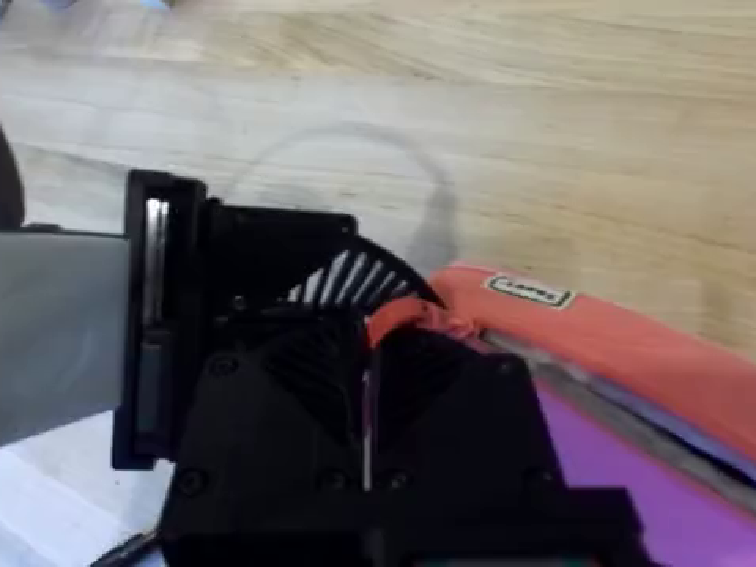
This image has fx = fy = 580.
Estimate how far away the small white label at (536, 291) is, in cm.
22.9
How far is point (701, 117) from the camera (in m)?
0.28
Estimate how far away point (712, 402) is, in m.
0.20
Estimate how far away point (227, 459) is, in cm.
11.7
